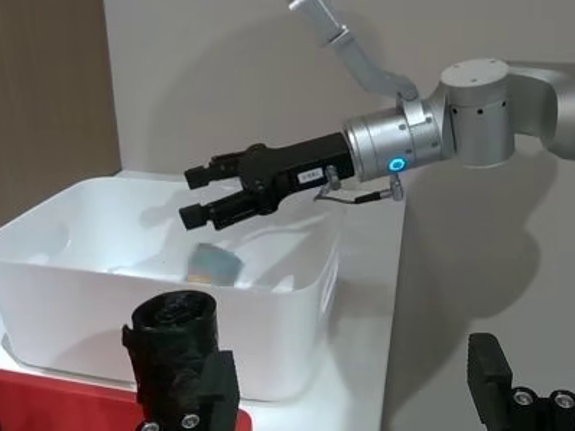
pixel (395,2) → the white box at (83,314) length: 594 mm
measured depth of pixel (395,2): 795 mm
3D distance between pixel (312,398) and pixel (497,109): 287 mm
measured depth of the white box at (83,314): 476 mm
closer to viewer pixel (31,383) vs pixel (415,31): pixel (31,383)
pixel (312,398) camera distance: 494 mm
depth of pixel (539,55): 781 mm
